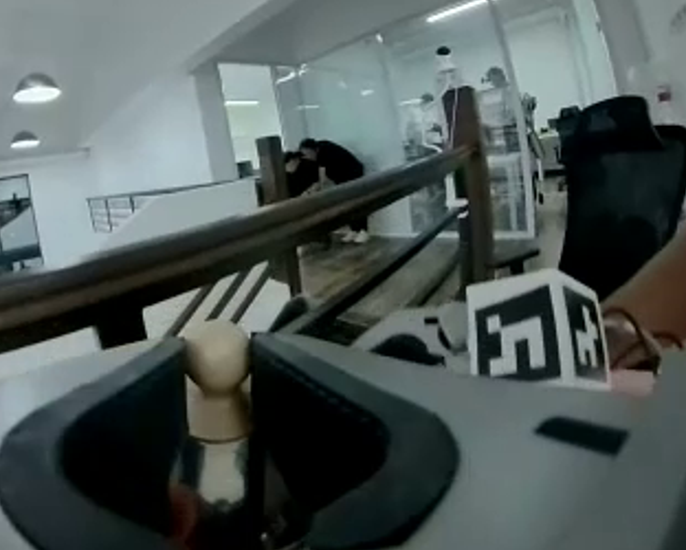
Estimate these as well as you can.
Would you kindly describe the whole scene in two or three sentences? The photo shows a bright indoor space with white walls, a glass partition and a dark railing running across the view. In the foreground, dark gripper jaws surround a pale wooden peg-like figure, with a white cube bearing black marker patterns to the right. Two people in dark clothes are bending over in the background, and a black office chair stands on the right.
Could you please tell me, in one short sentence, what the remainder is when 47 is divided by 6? The remainder is 5.
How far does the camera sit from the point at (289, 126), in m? Close to 3.93m.
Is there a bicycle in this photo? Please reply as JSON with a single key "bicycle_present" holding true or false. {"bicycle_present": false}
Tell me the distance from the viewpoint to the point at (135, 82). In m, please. Around 2.66m.
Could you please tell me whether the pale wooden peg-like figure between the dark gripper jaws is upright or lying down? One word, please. Upright
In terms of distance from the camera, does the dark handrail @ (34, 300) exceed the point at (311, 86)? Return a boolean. false
